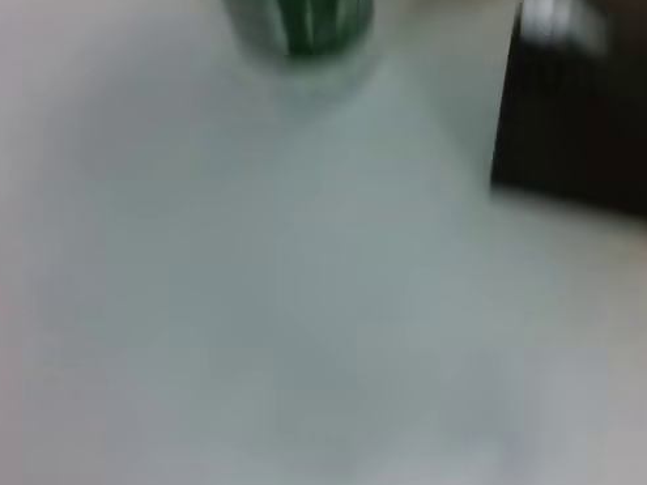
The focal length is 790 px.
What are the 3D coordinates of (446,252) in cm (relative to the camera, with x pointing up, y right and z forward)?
(-0.4, 4.9, 31.4)

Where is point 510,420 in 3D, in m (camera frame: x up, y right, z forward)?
(-0.064, 0.068, 0.284)

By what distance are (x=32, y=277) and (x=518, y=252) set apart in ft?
0.646

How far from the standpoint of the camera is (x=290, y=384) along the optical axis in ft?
0.983

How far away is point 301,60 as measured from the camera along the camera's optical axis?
308mm

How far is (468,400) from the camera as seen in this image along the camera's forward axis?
28.8cm

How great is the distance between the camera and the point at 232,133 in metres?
0.349

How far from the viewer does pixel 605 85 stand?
0.231 m

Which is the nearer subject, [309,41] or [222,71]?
[309,41]

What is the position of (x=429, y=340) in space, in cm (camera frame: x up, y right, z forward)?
(-3.7, 4.0, 30.0)

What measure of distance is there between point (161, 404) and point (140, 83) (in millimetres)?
150

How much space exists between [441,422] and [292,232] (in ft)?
0.321

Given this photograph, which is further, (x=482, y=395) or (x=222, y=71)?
(x=222, y=71)

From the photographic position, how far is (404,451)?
28.4cm

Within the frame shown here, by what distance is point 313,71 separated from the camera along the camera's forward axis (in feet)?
1.038

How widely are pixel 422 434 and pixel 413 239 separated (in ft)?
0.255

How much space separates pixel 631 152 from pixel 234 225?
15.8cm

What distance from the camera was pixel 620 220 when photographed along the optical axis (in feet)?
0.998

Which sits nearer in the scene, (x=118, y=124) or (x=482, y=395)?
(x=482, y=395)

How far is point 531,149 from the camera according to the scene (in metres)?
0.277

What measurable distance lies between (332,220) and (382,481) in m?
0.106
